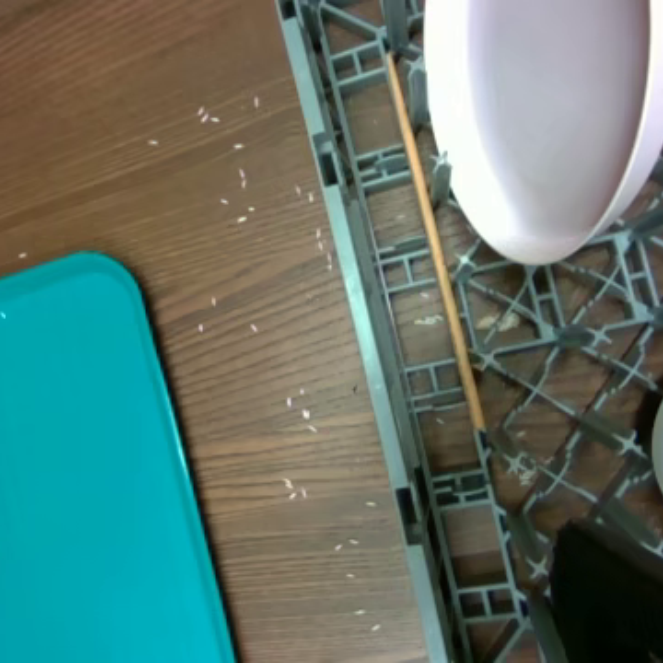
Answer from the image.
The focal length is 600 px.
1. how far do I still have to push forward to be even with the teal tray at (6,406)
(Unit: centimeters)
~33.9 centimeters.
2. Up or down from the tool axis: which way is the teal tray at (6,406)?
Down.
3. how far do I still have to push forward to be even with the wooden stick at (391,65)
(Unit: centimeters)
~34.5 centimeters.
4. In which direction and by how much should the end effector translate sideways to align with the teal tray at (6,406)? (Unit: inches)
8.3 inches to the left.
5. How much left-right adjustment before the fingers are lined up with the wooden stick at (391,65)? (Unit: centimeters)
7.8 centimeters to the right.
